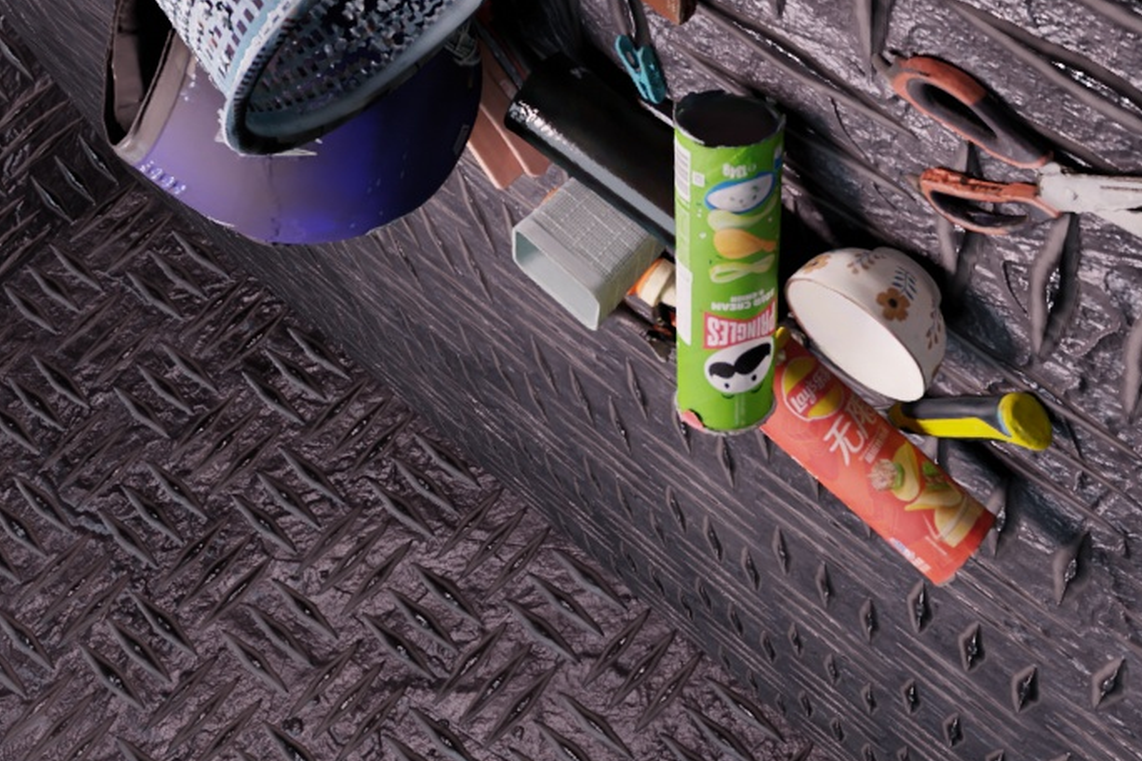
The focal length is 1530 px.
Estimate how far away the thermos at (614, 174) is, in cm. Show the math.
Edges: (580, 65), (596, 328)
Actual size across the view ≈ 18.8 cm
Size in the image = √((596 - 580)² + (328 - 65)²) = 263 px
Distance = focal length × actual size / size in the image = 1530 × 18.8 / 263 = 109.4 cm
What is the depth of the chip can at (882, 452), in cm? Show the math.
Edges: (774, 380), (972, 555)
Actual size across the view ≈ 19.6 cm
Size in the image = √((972 - 774)² + (555 - 380)²) = 264 px
Distance = focal length × actual size / size in the image = 1530 × 19.6 / 264 = 113.6 cm
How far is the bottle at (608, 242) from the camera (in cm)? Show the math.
Edges: (539, 204), (672, 304)
Actual size across the view ≈ 14.4 cm
Size in the image = √((672 - 539)² + (304 - 204)²) = 166 px
Distance = focal length × actual size / size in the image = 1530 × 14.4 / 166 = 132.7 cm
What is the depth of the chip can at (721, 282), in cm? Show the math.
Edges: (727, 92), (727, 432)
Actual size across the view ≈ 22.2 cm
Size in the image = 432 - 92 = 340 px
Distance = focal length × actual size / size in the image = 1530 × 22.2 / 340 = 99.9 cm
